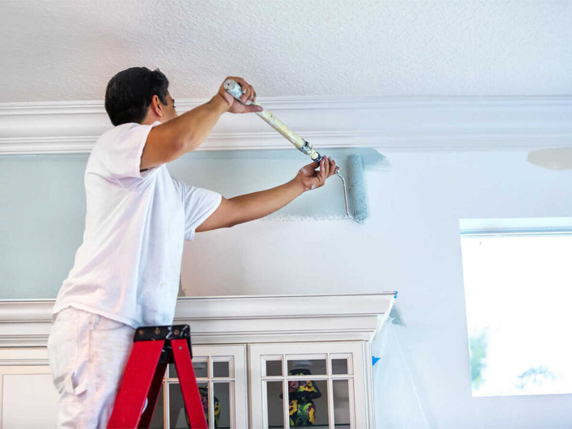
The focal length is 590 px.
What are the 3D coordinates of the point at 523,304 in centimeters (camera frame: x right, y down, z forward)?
(94, 36, 235)

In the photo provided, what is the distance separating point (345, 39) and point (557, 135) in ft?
3.38

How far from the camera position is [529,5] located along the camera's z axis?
1678 millimetres

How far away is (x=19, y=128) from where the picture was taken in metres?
2.23

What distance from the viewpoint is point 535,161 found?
2.30 metres

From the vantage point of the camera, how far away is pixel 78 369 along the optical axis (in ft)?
4.23

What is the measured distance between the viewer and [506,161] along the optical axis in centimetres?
229

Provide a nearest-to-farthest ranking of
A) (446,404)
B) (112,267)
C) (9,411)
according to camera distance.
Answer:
(112,267)
(9,411)
(446,404)

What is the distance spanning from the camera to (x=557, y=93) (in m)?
2.24

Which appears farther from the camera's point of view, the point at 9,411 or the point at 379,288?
the point at 379,288

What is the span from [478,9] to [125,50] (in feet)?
3.46

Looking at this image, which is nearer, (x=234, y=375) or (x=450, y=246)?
(x=234, y=375)

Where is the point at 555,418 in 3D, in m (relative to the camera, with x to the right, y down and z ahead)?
(0.96, 0.72, 2.11)

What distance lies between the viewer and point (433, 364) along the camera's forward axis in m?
2.10

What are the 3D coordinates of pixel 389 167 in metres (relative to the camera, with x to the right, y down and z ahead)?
(0.40, -0.18, 2.27)

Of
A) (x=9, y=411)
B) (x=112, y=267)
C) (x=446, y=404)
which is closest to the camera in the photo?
(x=112, y=267)

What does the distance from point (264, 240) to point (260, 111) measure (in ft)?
2.48

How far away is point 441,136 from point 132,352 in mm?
1474

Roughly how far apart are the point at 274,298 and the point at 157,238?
408 mm

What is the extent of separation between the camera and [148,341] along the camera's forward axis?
133 centimetres

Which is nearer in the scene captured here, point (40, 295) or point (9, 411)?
point (9, 411)

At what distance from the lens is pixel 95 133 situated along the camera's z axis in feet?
7.36

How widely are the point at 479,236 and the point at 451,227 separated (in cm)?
21
